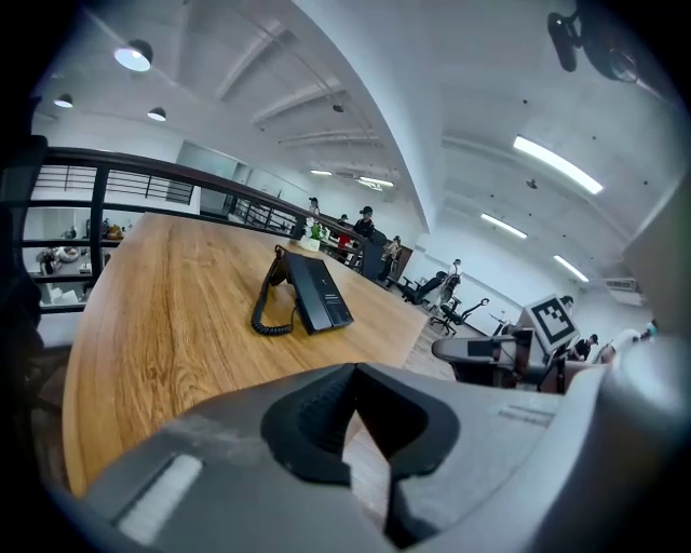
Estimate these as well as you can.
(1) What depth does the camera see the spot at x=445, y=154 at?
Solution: 2.73 metres
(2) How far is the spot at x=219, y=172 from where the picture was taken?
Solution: 4.24 metres
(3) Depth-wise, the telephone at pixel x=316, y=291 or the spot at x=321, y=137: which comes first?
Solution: The telephone at pixel x=316, y=291
